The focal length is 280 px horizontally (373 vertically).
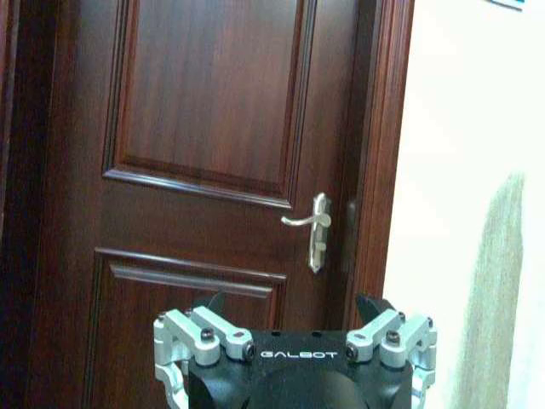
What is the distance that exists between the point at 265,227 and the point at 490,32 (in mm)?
616

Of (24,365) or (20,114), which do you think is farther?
(24,365)

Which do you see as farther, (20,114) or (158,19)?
(158,19)

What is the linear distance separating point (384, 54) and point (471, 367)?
57.9cm

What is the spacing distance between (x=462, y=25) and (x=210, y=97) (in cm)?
58.8

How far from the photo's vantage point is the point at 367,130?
1.995ft

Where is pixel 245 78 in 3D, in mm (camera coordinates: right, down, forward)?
(-74, -225, 665)

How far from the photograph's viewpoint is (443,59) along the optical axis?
627 mm

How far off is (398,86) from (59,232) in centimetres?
78.2

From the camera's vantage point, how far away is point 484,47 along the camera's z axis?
63.6cm

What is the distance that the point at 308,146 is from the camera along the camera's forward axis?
0.682 m

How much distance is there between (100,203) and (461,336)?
34.02 inches

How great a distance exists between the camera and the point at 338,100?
687 millimetres

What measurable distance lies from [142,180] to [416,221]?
0.625 meters

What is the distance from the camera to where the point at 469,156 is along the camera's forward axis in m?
0.636

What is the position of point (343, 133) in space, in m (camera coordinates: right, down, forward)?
(0.164, -0.132, 0.688)

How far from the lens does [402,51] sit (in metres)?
0.596

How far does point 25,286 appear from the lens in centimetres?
57.4

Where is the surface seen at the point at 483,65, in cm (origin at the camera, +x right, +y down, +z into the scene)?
(47.1, -23.8, 63.7)

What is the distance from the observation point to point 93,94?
0.622 metres

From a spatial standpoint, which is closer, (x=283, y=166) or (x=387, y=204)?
(x=387, y=204)
